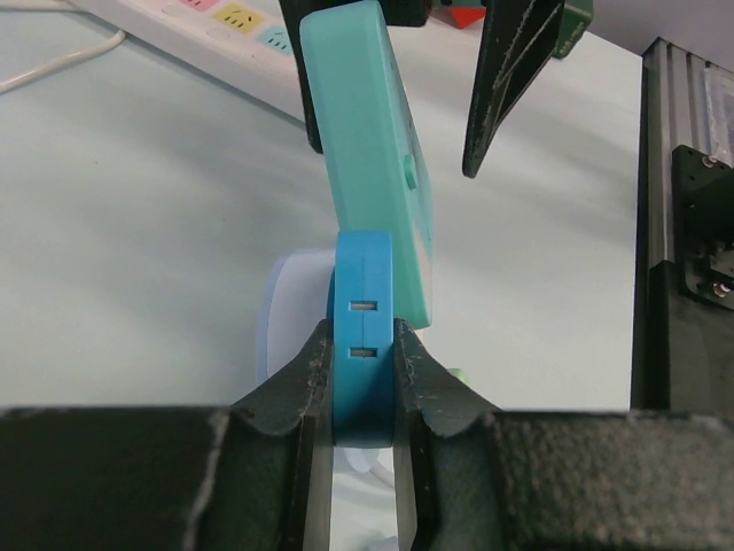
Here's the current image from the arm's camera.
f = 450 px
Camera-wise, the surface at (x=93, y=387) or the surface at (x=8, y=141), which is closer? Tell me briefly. Should be the surface at (x=93, y=387).
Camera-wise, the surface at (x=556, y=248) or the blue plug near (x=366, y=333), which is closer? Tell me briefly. Should be the blue plug near (x=366, y=333).
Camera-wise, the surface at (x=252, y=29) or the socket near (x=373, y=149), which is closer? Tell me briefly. Should be the socket near (x=373, y=149).
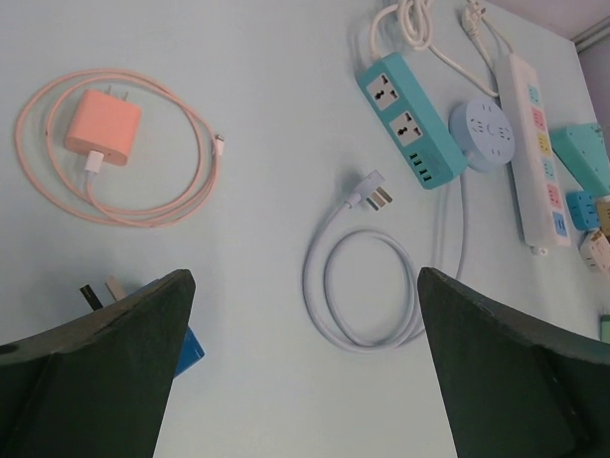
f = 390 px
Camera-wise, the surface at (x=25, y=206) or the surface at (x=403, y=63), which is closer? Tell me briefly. Should be the surface at (x=25, y=206).
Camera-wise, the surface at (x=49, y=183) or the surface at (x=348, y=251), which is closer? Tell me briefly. Should be the surface at (x=49, y=183).
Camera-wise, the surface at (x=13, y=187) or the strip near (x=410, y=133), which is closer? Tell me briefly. Should be the surface at (x=13, y=187).
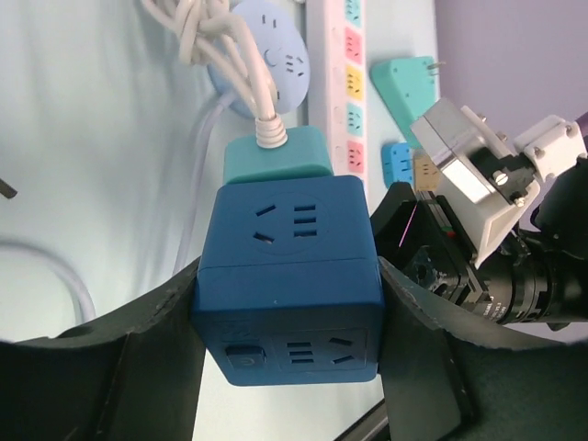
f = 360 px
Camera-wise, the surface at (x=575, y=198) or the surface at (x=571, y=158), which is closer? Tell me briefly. Should be the surface at (x=571, y=158).
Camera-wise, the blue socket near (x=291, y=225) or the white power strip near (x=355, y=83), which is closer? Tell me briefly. Should be the blue socket.
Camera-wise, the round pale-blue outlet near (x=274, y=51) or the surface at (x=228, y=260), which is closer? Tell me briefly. Should be the surface at (x=228, y=260).
